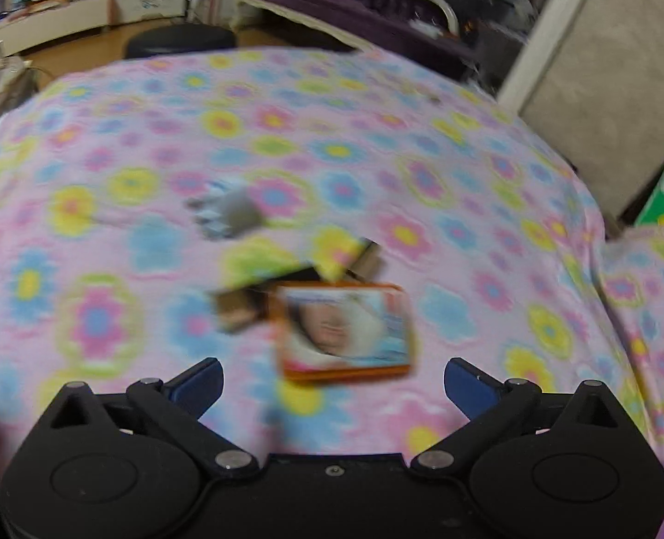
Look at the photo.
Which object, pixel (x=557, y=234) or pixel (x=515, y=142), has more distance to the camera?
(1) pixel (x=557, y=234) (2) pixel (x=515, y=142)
(2) pixel (x=515, y=142)
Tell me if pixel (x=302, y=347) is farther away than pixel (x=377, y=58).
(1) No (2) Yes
(1) No
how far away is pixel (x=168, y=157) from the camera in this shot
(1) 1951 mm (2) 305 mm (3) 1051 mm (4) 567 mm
(2) 305 mm
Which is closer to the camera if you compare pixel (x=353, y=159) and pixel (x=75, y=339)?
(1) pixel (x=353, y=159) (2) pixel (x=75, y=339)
(2) pixel (x=75, y=339)
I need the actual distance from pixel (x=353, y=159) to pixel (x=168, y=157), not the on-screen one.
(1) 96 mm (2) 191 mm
(2) 191 mm
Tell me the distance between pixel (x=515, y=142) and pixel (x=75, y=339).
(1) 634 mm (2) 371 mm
(1) 634 mm
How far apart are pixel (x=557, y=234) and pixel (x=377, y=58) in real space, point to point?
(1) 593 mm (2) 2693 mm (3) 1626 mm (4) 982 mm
(1) 593 mm
